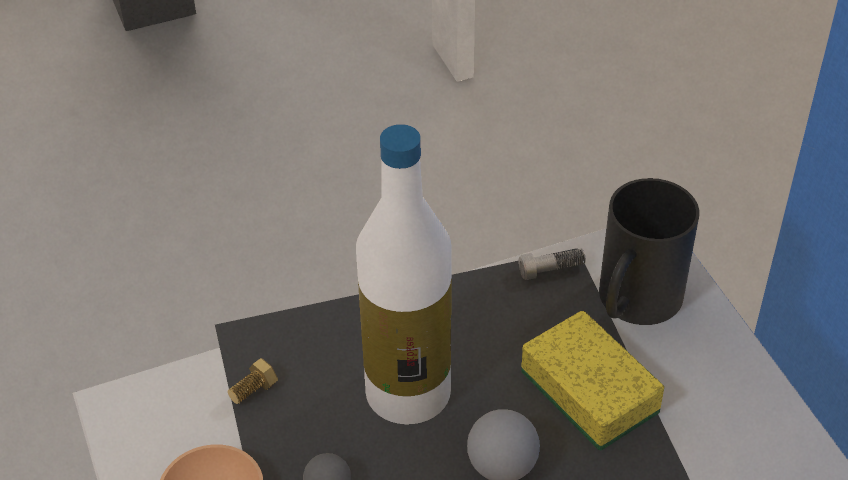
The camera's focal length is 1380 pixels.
Q: For the log: distance between the bolt at (x=253, y=381) and the bottle at (x=404, y=291)? A rough figure will do. Reply in plain English.
A: 0.2 m
Q: How far is the mug at (x=644, y=262) from where the picture was taken? A rough figure will do. Reply in plain English.
A: It's about 1.2 m away.
Q: Can you tell how far the bolt at (x=253, y=381) is from the camera? A rough figure will do. Reply in plain English.
A: 1.2 m from the camera.
Q: is the camera less than 0.5 m away from the bottle at (x=404, y=291)
(yes/no)
A: no
Q: Work out how far the point at (x=709, y=250) is from the mug at (x=644, y=262). A rough figure will do. Reply in plain English.
A: That's roughly 1.3 m.
